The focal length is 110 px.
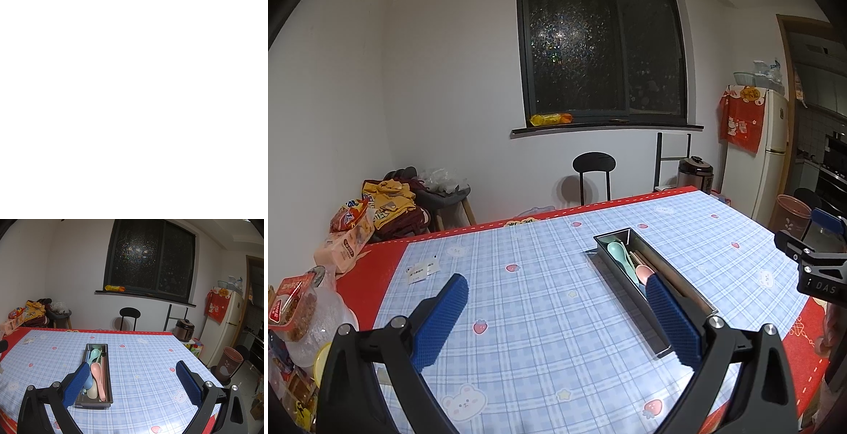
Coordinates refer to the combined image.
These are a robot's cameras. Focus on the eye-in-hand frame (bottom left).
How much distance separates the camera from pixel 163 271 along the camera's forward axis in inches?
55.86

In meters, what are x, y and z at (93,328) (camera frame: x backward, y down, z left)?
(-1.404, 0.026, 0.528)

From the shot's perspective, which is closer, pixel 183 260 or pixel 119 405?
pixel 119 405

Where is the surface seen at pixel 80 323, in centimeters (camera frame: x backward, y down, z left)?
(-133.1, -5.0, 69.4)

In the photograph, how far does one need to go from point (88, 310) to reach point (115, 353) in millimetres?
1015

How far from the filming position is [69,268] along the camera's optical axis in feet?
3.385

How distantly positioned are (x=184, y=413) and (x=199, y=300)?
1864mm

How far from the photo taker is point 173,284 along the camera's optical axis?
1.538m

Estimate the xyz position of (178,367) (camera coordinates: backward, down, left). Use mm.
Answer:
(-95, 41, -47)

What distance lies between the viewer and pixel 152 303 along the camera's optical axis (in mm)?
1445

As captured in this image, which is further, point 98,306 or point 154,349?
point 98,306

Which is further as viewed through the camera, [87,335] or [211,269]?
[211,269]

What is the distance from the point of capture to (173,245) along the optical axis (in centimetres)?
125.0

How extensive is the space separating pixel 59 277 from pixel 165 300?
4.903 feet

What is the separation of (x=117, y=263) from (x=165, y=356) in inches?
50.84

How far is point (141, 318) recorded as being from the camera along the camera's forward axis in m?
1.496

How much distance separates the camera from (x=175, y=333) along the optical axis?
1.415 m

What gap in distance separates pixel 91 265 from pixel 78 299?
45.3cm

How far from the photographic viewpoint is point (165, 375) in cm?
37.9

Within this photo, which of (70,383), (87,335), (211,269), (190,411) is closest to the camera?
(70,383)

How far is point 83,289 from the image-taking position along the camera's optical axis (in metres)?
1.185

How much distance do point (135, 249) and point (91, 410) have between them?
64.86 inches

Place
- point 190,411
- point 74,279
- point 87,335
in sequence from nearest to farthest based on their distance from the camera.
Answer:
point 190,411
point 87,335
point 74,279
